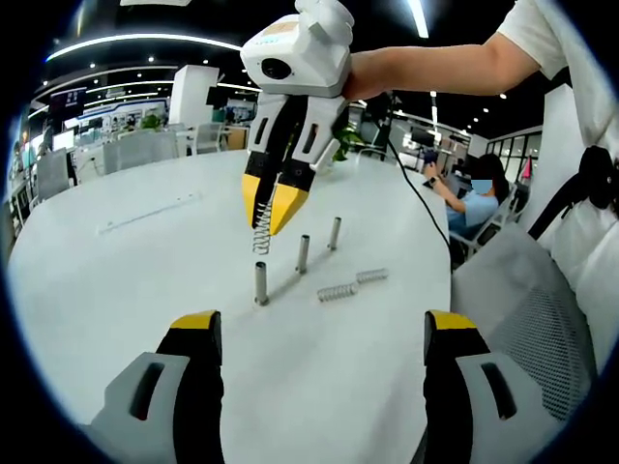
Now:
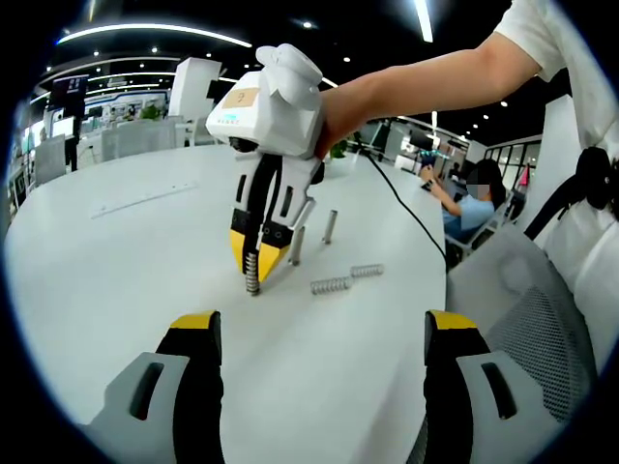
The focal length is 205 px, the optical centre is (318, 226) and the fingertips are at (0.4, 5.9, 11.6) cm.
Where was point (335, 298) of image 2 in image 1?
[341, 305]
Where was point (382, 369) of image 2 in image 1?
[385, 373]
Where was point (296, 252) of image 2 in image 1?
[303, 261]
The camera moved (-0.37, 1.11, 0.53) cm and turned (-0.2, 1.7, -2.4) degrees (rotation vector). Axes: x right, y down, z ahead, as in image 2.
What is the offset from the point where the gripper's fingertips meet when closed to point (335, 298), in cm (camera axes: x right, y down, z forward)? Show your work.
Same point in image 1: (341, 305)
Lens distortion: small
Corrected for the turn = (341, 305) rotated by (0.2, -1.7, 2.4) degrees = (332, 305)
Shift in y = 305 - 298 = 7 px, too small to triangulate
Estimated depth: about 24.0 cm
Right of the camera: about 2.1 cm
Down from the camera: about 8.9 cm
Offset = (right, down, depth) - fingertips = (2.1, 8.9, 24.0) - (0.4, 5.9, 11.6) = (1.7, 3.0, 12.4) cm
Between the fingers? no
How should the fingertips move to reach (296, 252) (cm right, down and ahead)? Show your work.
Same point in image 1: (303, 261)
Lens distortion: small
Corrected for the turn = (303, 261) rotated by (0.2, -1.7, 2.4) degrees = (295, 260)
Shift in y = 260 - 252 = 8 px, too small to triangulate
Estimated depth: about 27.1 cm
Right of the camera = (x - centre x) * depth / focal length = (296 - 318) * 27.1 / 205 = -2.9 cm
Down from the camera = (y - centre y) * depth / focal length = (252 - 226) * 27.1 / 205 = 3.4 cm
Offset = (right, down, depth) - fingertips = (-2.9, 3.4, 27.1) - (0.4, 5.9, 11.6) = (-3.3, -2.5, 15.5) cm
Between the fingers? no
